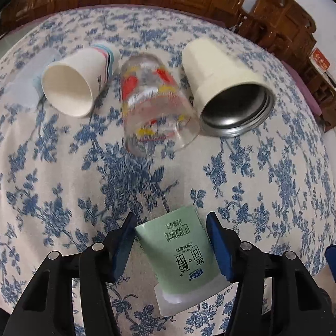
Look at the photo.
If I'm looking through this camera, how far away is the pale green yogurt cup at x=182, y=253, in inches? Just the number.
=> 3.3
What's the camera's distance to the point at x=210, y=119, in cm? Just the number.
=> 18.9
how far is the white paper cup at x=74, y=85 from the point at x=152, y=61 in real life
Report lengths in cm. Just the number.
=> 8.6
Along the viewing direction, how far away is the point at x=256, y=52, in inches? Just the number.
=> 15.3
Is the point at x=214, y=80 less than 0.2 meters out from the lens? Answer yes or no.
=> Yes
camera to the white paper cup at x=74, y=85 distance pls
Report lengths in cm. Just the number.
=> 13.3
